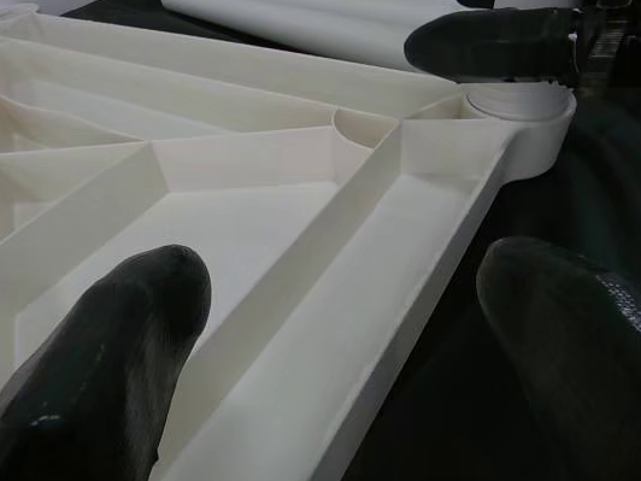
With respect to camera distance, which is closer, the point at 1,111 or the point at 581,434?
the point at 581,434

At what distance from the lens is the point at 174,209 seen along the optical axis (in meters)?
0.25

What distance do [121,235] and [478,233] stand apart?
0.17m

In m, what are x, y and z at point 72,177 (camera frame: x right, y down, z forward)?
(-0.128, -0.032, 0.246)

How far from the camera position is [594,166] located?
251mm

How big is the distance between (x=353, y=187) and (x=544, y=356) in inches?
5.28

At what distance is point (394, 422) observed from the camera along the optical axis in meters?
0.16

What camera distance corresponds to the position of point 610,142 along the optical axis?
26.6cm

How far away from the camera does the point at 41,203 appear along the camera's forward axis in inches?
9.82

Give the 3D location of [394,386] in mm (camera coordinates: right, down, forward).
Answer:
(25, 50, 168)

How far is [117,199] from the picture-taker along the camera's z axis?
0.766ft

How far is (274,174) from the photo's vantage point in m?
0.25

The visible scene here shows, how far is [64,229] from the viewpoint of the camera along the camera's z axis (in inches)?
8.45

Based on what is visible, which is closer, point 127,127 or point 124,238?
point 124,238

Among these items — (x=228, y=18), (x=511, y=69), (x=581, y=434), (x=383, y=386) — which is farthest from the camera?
(x=228, y=18)

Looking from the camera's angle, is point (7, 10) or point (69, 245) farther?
point (7, 10)

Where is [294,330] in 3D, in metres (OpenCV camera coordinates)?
(-0.009, 0.033, 0.175)

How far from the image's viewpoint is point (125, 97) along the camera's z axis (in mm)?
333

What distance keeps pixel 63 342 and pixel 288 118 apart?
221 millimetres

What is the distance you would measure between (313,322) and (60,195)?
0.16 m

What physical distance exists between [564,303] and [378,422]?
3.85 inches

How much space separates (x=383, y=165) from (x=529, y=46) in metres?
0.08

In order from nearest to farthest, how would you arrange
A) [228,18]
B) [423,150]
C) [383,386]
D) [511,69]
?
[383,386], [511,69], [423,150], [228,18]
